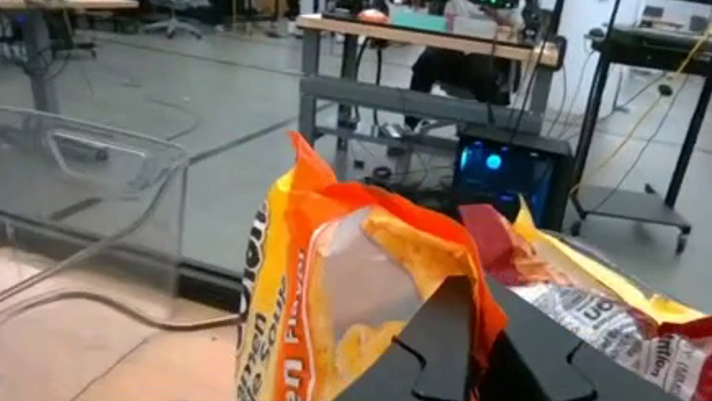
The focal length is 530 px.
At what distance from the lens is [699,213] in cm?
289.7

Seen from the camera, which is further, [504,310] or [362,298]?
[362,298]

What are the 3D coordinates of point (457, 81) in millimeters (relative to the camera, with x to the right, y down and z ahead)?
(501, -585, 2558)

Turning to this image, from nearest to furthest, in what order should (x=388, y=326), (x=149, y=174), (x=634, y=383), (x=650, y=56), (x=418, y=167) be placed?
(x=634, y=383) < (x=388, y=326) < (x=149, y=174) < (x=650, y=56) < (x=418, y=167)

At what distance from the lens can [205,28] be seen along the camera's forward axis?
5.646 metres

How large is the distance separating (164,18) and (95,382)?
587.4 cm

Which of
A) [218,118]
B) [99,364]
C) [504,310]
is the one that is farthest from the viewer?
[218,118]

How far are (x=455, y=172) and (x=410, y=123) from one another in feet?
1.733

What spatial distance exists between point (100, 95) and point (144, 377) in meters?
3.999

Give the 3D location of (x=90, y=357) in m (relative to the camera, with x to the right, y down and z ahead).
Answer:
(-0.152, 0.091, 0.323)

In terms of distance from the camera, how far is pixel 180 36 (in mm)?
5750

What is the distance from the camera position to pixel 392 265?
0.394ft

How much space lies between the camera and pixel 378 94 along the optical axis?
99.15 inches

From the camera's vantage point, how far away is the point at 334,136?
3.095 meters

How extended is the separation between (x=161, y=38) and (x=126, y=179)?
5.759 m

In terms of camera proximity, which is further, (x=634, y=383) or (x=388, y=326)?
(x=388, y=326)

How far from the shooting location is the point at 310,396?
12.2 centimetres

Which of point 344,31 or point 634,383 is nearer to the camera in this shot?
point 634,383

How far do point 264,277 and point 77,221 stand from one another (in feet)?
0.994

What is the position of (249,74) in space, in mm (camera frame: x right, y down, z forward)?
(-940, -1135, 4917)

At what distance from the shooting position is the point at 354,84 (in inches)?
100.81

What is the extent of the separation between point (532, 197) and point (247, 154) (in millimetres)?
1628

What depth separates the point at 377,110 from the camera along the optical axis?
8.484ft
